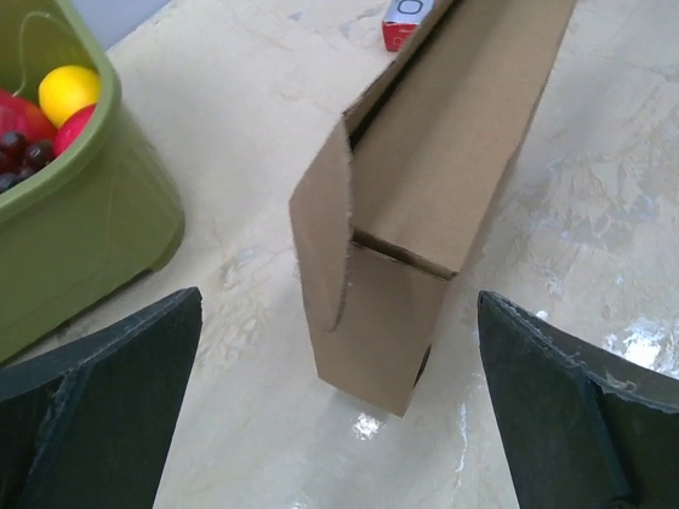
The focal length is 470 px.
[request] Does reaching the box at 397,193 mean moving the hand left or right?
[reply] To grasp the box at 397,193, the jaws have to slide right.
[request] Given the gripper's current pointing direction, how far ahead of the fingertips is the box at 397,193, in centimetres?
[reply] Depth-wise, along the approach, the box at 397,193 lies in front of the fingers by 5.1 cm.
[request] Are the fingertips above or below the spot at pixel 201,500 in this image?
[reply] In the image, the fingertips are above the spot at pixel 201,500.
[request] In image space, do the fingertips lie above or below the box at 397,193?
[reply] The fingertips appear below the box at 397,193 in the picture.
